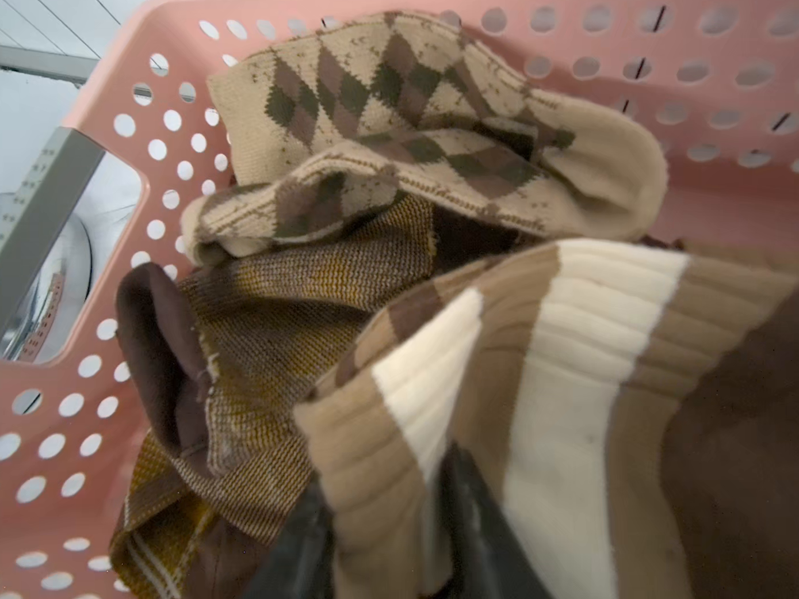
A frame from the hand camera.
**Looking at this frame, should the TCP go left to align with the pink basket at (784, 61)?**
no

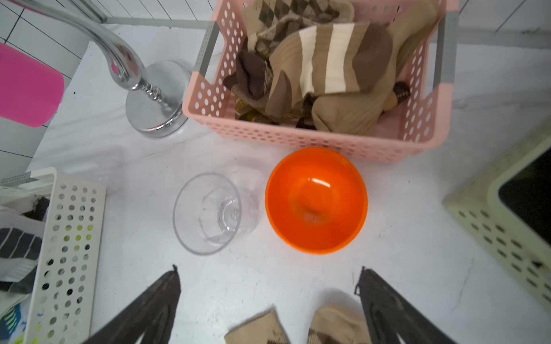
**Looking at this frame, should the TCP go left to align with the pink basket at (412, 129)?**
no

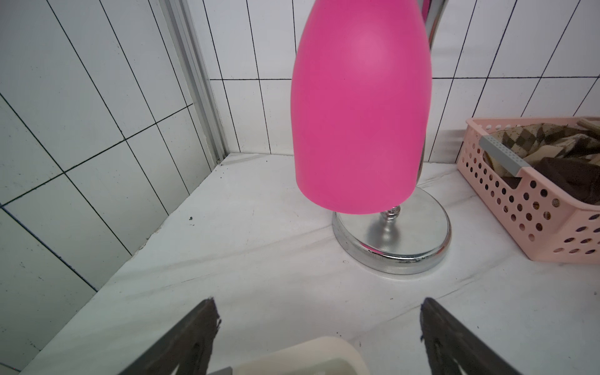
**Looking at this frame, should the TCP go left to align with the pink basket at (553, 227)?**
no

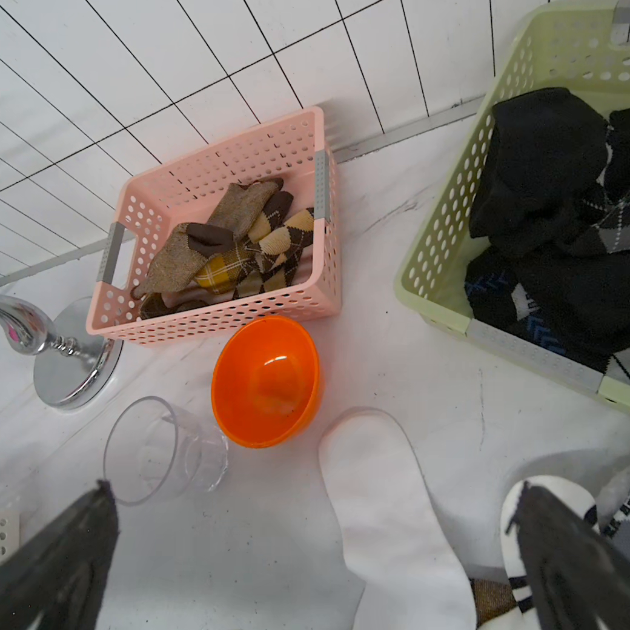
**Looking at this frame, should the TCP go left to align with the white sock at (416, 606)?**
no

